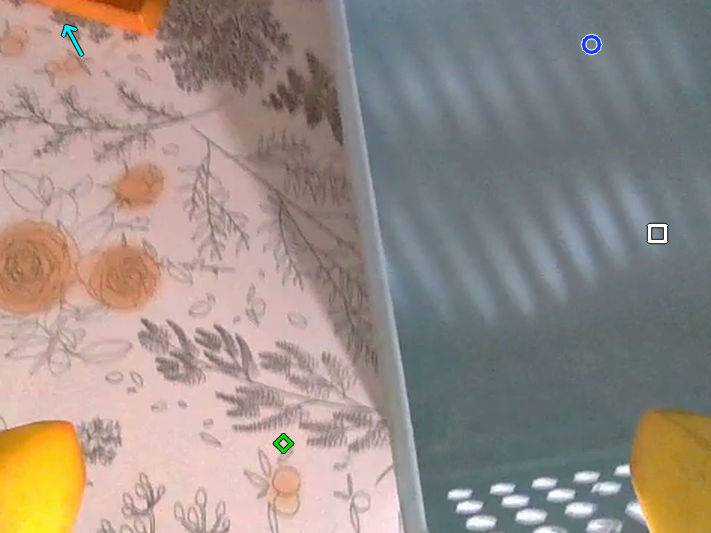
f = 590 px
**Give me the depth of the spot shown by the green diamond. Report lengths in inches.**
About 9.0 inches.

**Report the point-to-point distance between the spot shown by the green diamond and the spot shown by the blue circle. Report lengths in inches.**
About 8.5 inches.

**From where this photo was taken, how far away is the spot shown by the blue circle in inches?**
About 10.1 inches.

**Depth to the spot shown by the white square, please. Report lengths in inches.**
About 9.6 inches.

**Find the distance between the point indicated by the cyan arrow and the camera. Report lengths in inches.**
About 10.1 inches.

